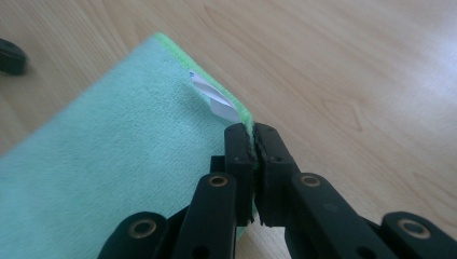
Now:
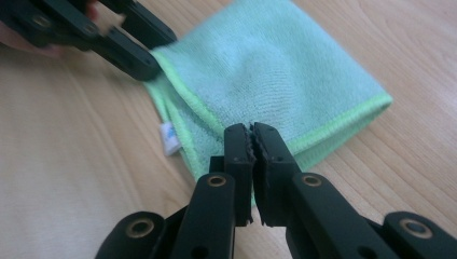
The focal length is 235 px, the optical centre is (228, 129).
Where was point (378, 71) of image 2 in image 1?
hidden
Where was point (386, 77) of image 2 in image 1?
hidden
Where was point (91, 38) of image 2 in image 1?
moved
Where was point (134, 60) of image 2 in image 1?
moved
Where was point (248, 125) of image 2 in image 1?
moved
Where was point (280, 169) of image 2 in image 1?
on the gripper
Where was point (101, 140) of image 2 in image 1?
out of view
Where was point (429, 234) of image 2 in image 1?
on the gripper
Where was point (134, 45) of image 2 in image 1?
moved
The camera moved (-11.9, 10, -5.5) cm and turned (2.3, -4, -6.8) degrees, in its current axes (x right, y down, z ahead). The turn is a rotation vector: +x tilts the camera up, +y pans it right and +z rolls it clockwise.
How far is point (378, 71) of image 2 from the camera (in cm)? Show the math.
Match in image 1: hidden, so can't triangulate
Depth by eye ≈ 17.9 cm
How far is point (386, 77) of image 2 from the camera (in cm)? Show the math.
Match in image 1: hidden, so can't triangulate
Depth by eye ≈ 17.7 cm
